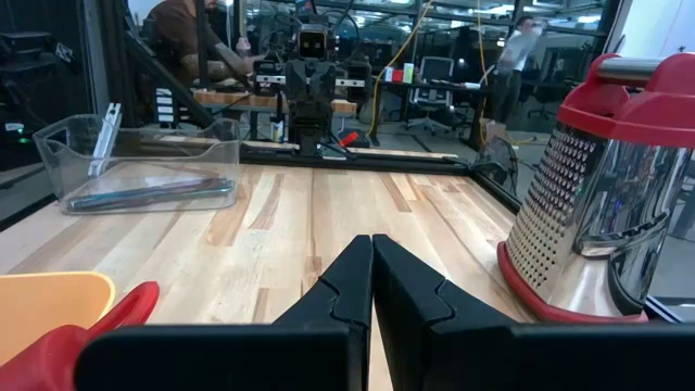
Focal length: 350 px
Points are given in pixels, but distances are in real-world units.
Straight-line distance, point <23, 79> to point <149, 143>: 264 millimetres.
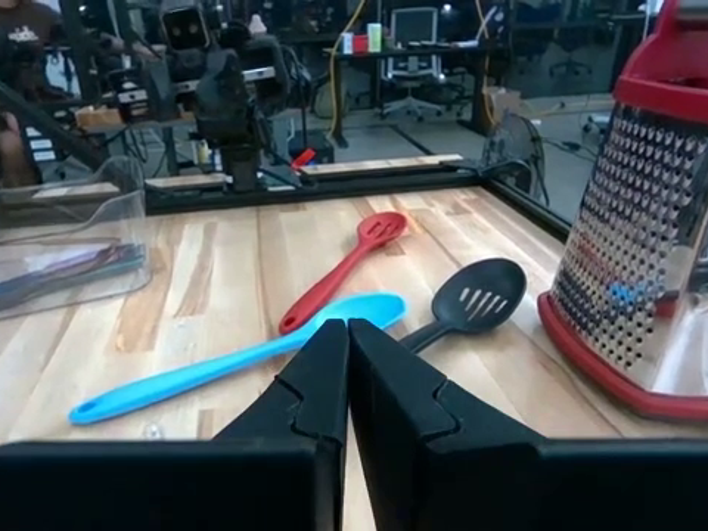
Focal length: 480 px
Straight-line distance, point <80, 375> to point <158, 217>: 337 millimetres.
